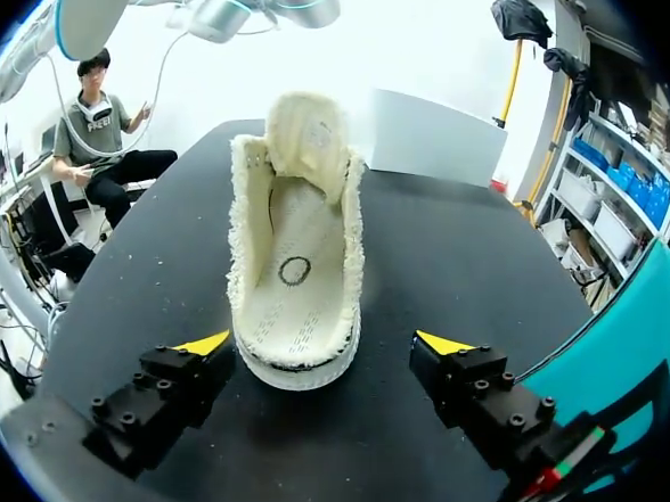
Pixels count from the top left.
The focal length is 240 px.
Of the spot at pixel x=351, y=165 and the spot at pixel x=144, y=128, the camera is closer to the spot at pixel x=351, y=165.
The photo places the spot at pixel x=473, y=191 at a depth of 404 mm.
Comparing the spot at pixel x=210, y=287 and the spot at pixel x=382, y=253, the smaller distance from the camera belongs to the spot at pixel x=210, y=287.
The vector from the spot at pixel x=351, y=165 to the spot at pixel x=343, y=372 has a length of 126 mm.
